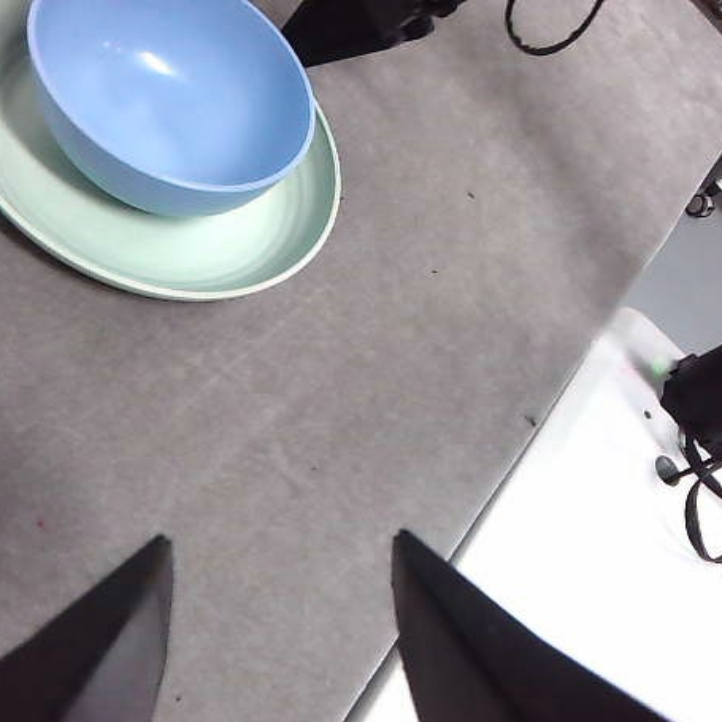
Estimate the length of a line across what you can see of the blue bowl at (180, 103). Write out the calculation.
True span ~ 13.5 cm
Edge pixels: (42, 107), (313, 107)
Span in pixels = 313 - 42 = 271 px
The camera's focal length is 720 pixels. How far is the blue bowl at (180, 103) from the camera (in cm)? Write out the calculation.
Depth = focal length * true span / span in pixels = 720 * 13.5 / 271 = 35.9 cm
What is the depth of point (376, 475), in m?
0.364
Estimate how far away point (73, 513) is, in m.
0.292
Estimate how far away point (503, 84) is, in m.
0.557
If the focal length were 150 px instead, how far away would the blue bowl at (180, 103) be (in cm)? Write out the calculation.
Depth = focal length * true span / span in pixels = 150 * 13.5 / 271 = 7.5 cm
